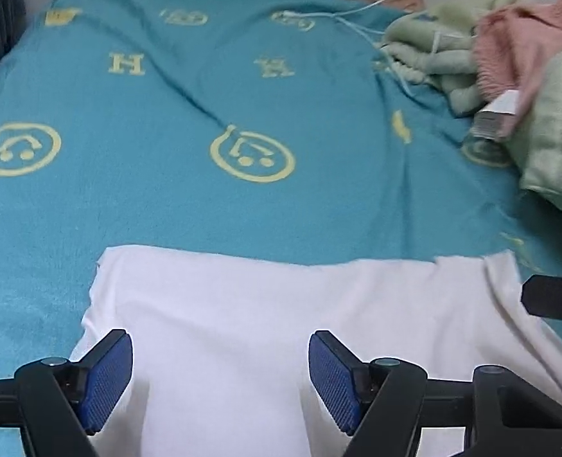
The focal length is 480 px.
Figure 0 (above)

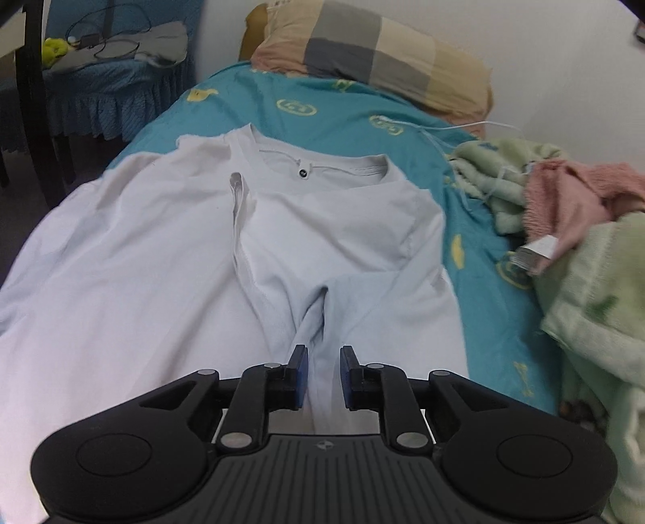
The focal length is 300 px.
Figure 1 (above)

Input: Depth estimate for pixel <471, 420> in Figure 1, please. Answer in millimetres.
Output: Around 65 mm.
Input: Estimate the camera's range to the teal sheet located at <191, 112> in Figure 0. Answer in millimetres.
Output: Around 458 mm.
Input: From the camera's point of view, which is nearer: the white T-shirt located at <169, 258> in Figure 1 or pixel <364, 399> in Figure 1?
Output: Pixel <364, 399> in Figure 1.
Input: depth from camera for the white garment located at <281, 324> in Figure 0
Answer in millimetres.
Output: Around 271 mm.
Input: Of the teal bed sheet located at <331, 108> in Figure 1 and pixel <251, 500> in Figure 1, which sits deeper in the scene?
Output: The teal bed sheet located at <331, 108> in Figure 1.
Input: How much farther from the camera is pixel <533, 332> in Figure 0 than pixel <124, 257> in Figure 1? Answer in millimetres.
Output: 78 mm.
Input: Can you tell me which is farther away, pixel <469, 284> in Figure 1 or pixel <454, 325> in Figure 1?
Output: Pixel <469, 284> in Figure 1.
